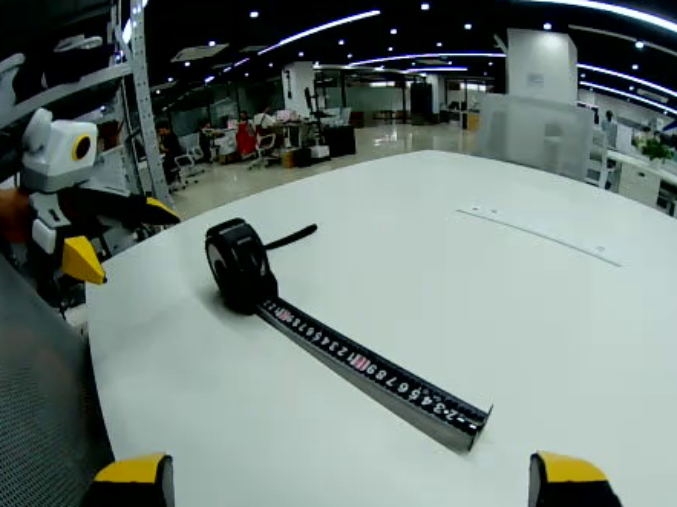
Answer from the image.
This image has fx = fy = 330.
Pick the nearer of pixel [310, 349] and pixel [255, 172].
pixel [310, 349]
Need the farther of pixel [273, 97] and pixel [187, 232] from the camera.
pixel [273, 97]
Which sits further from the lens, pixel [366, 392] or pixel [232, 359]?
pixel [232, 359]
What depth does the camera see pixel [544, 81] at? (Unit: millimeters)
3977 mm
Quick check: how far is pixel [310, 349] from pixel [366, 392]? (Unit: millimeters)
65 mm
